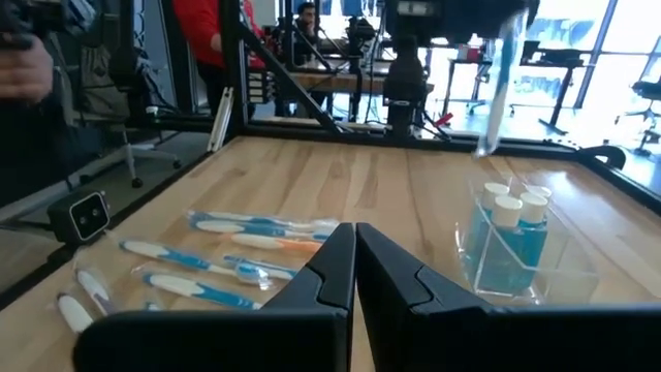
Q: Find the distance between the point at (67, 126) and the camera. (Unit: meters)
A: Roughly 2.30m
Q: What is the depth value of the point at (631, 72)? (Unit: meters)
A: Roughly 3.55m
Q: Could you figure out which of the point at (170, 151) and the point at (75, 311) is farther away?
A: The point at (170, 151)
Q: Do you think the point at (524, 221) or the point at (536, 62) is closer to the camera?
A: The point at (524, 221)
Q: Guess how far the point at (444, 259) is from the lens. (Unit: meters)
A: Roughly 0.37m
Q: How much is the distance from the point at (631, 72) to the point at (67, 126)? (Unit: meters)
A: Roughly 5.27m
